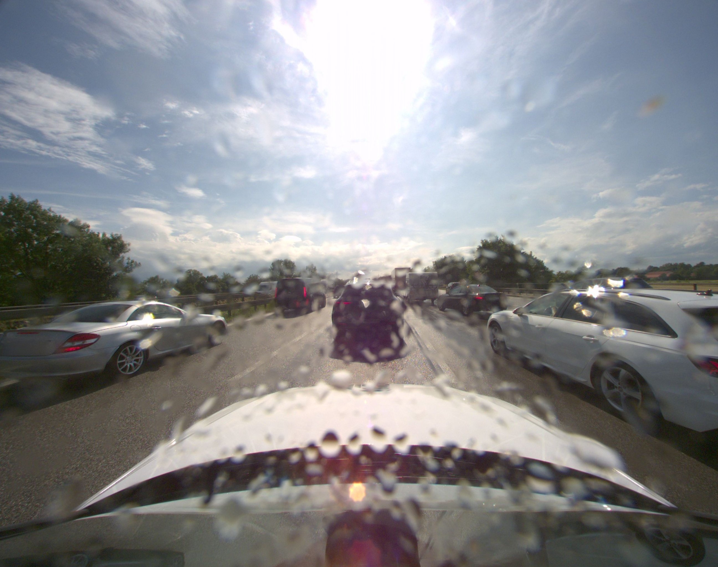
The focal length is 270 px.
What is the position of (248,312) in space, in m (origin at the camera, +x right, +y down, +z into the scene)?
(-5.92, 1.56, 13.76)

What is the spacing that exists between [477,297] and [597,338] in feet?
29.1

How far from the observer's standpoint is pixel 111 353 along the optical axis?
4.30 m

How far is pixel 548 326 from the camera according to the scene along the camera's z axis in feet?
13.6

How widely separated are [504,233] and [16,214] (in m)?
55.5

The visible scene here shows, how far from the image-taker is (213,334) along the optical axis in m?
6.87

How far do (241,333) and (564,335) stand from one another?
334 inches

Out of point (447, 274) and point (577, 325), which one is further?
point (447, 274)

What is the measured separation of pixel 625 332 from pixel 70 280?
41.5 metres

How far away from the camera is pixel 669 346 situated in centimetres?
256

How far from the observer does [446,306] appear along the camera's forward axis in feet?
47.3

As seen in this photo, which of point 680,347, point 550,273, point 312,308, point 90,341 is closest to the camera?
point 680,347

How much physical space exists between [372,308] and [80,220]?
34991 millimetres

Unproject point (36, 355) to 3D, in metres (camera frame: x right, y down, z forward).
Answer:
(-4.46, 0.98, 3.66)

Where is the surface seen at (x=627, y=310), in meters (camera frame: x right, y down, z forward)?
(3.07, 0.33, 3.13)

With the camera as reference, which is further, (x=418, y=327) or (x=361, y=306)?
(x=418, y=327)

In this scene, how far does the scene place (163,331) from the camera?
17.2 ft

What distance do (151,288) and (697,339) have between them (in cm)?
8842

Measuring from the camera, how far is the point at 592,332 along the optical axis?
337 centimetres

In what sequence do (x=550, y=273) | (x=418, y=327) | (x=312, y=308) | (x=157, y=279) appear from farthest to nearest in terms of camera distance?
(x=157, y=279)
(x=550, y=273)
(x=312, y=308)
(x=418, y=327)

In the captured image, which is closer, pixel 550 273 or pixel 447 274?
pixel 550 273

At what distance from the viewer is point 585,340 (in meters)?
3.44

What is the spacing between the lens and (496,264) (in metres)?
43.5
